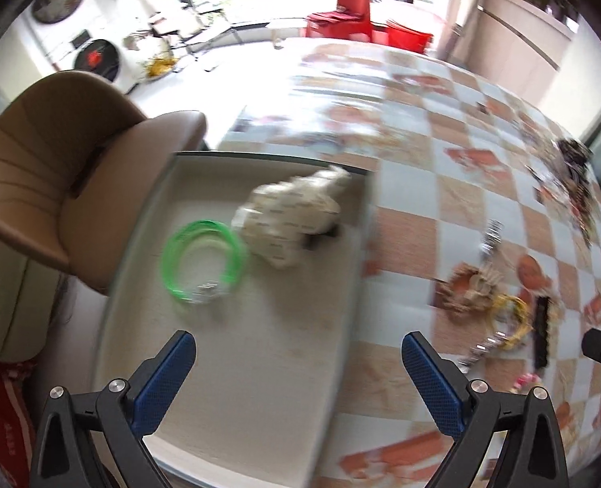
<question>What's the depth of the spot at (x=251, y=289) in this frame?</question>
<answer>Maybe 208 mm.</answer>
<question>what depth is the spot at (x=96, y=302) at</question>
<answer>819 mm from the camera.</answer>
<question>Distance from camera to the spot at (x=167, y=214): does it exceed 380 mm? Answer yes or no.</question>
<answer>no</answer>
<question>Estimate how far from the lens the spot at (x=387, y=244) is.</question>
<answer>Estimated at 222 mm.</answer>
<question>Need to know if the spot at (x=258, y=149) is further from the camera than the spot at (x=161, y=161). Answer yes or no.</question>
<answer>no</answer>
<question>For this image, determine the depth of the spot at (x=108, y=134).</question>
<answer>Approximately 535 mm.</answer>
